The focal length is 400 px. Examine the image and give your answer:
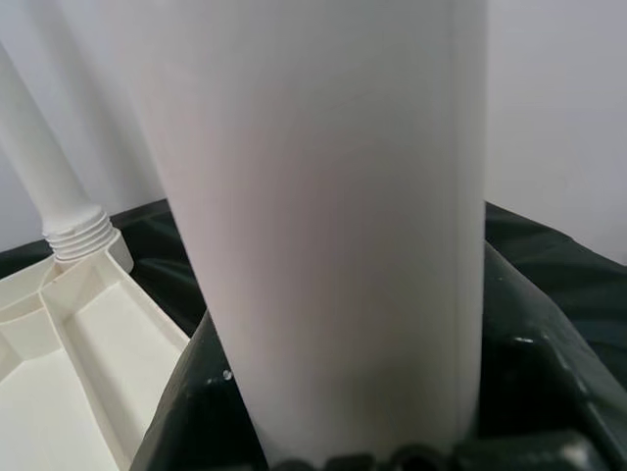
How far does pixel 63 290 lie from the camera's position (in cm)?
31.7

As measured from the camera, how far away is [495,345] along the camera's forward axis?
6.2cm

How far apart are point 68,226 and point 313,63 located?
34.1 centimetres

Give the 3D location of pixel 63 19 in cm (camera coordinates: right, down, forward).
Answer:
(-24.0, -20.1, 37.6)

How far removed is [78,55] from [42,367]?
0.29 m

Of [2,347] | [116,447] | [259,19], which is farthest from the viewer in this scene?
[2,347]

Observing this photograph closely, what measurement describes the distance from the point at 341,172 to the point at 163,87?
0.084 ft

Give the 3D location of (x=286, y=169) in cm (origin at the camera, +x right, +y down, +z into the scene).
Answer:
(-0.4, -0.8, 5.2)

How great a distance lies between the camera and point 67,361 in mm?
291

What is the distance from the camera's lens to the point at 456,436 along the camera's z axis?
0.06 m

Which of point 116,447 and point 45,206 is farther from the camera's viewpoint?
point 45,206

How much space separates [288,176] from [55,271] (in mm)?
353

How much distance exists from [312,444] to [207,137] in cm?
4.6

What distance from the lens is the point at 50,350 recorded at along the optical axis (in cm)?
30.1

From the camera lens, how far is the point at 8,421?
25.1 centimetres

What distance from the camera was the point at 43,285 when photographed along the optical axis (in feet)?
1.03

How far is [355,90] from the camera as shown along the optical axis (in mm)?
49

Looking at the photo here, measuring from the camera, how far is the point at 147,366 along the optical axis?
26.5 centimetres

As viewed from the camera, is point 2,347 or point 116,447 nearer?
point 116,447

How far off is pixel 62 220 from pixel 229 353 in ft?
1.06

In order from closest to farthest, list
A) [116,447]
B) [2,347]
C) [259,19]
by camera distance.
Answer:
[259,19] < [116,447] < [2,347]

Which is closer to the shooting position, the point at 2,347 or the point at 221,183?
the point at 221,183

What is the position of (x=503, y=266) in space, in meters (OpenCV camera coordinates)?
(0.036, 0.007, 0.076)
